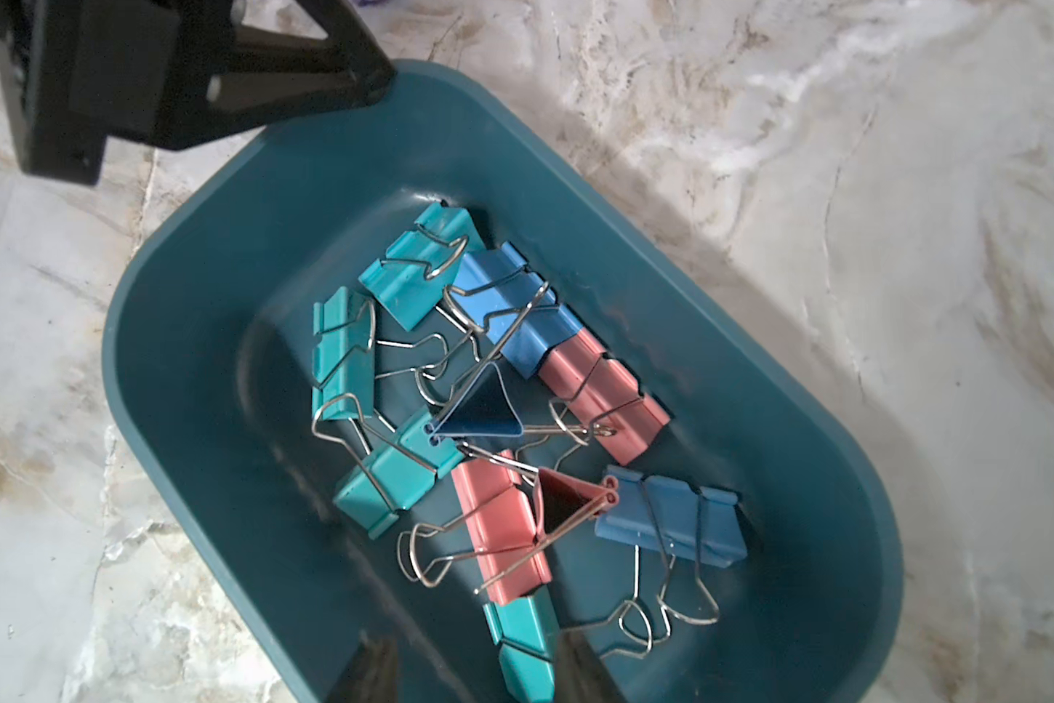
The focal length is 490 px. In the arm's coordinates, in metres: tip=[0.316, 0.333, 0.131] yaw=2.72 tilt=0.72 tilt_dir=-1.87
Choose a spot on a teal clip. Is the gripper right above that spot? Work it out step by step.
Teal clip: pixel (523, 657)
Spot straight below the gripper: (504, 586)
Offset right in the image ≈ 0.006 m
Offset up in the image ≈ -0.024 m
Image right, in the arm's axes = (cos(yaw), sin(yaw)) = (cos(2.72), sin(2.72)) = (-0.912, 0.409)
Image up, in the arm's axes = (-sin(yaw), cos(yaw)) = (-0.409, -0.912)
Move = offset right × image right + offset up × image up = 0.006 × (-0.912, 0.409) + (-0.024) × (-0.409, -0.912) = (0.004, 0.024) m
Goal = tip + move = (0.316, 0.333) + (0.004, 0.024) = (0.320, 0.357) m
Length of the move = √(0.004² + 0.024²) = 0.024 m
Lined up (within 0.02 m)? 0.024 ≥ 0.02, so no
